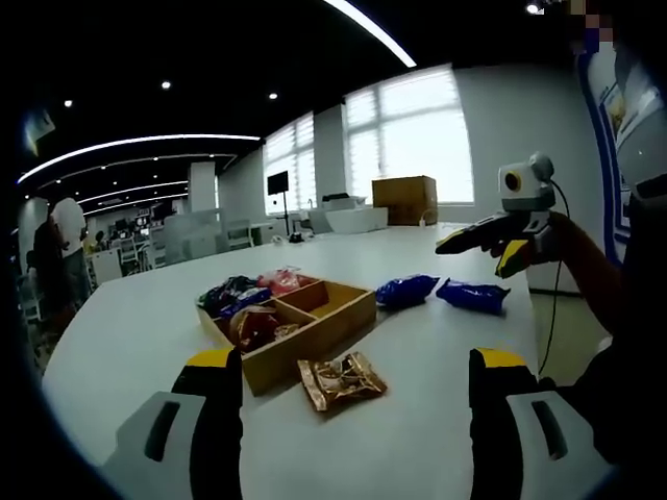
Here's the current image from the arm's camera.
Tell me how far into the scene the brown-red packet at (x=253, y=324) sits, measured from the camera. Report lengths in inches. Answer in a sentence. The camera is separated from the brown-red packet at (x=253, y=324) by 8.0in.
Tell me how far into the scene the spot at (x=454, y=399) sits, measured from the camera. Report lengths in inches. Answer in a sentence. The camera is separated from the spot at (x=454, y=399) by 5.7in.
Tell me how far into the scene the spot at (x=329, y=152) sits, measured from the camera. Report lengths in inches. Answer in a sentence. The camera is separated from the spot at (x=329, y=152) by 125.1in.
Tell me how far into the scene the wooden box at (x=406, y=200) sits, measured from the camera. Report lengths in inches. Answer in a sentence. The camera is separated from the wooden box at (x=406, y=200) by 65.7in.
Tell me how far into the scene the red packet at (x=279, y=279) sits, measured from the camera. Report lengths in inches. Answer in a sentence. The camera is separated from the red packet at (x=279, y=279) by 14.1in.
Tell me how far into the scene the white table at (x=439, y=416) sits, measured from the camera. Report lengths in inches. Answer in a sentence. The camera is separated from the white table at (x=439, y=416) by 5.2in.
